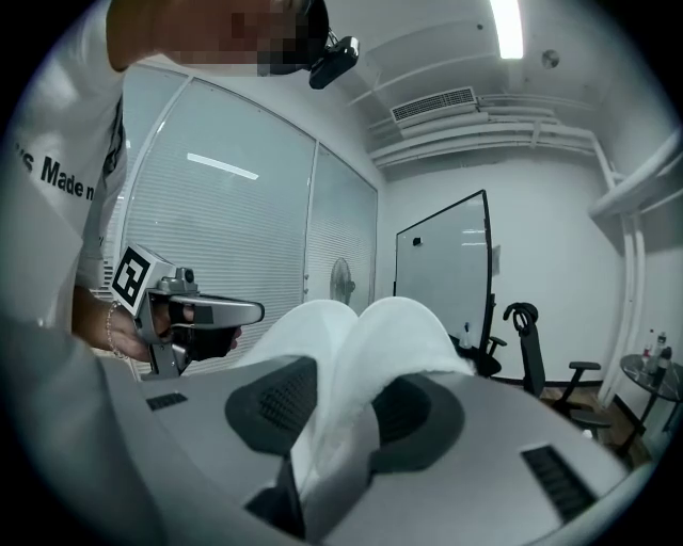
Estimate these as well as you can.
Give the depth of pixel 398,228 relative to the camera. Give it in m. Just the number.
2.10
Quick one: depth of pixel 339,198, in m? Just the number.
1.42
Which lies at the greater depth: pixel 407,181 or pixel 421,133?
pixel 407,181
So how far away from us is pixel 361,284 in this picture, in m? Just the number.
1.75
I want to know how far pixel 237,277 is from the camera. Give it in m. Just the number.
0.80
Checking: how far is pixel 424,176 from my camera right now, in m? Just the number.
1.87
